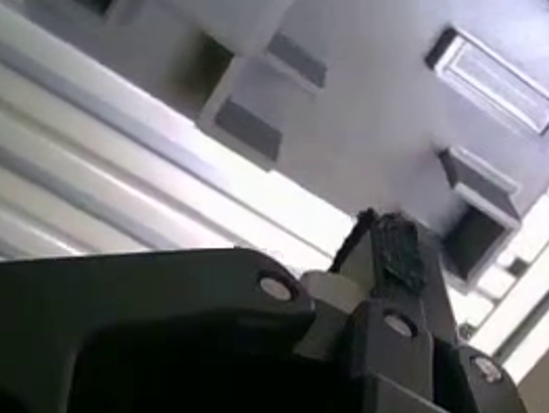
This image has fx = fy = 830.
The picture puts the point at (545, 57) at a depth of 32.4 centimetres.
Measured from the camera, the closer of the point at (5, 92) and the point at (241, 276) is the point at (241, 276).
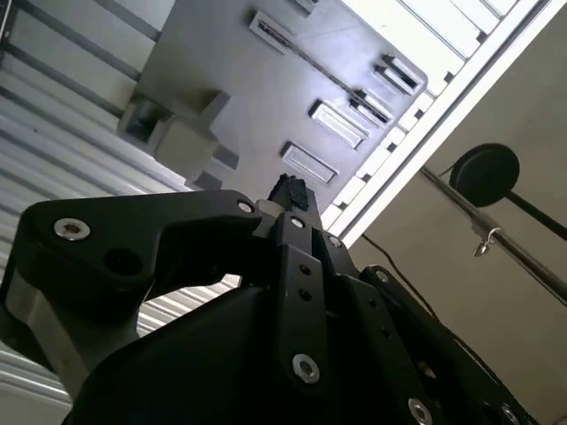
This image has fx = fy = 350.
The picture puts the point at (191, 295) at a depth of 42.9 centimetres.
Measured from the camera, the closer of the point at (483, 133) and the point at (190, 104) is the point at (190, 104).
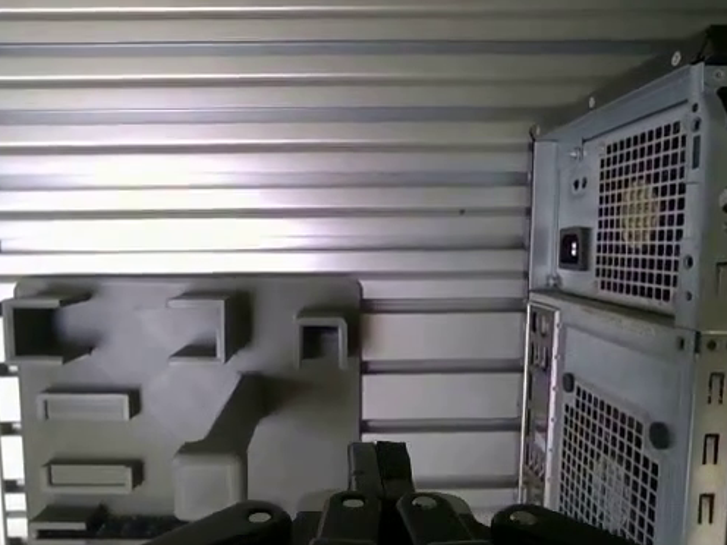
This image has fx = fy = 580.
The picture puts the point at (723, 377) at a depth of 20.4 centimetres.
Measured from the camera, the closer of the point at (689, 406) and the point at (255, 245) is the point at (689, 406).
